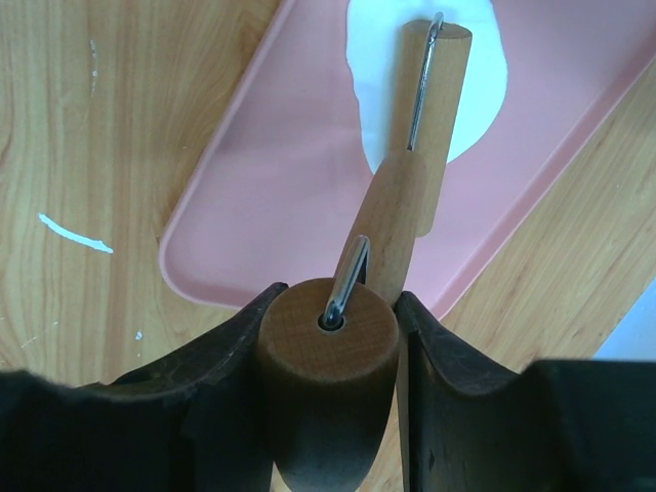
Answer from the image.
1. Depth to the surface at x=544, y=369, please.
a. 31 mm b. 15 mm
a. 31 mm
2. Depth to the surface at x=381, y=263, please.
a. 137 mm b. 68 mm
a. 137 mm
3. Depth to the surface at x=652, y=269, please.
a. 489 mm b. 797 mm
a. 489 mm
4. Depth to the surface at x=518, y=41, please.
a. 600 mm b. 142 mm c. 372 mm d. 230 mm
d. 230 mm
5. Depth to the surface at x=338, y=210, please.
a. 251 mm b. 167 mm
a. 251 mm
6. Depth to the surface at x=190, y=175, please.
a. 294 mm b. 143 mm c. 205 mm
c. 205 mm
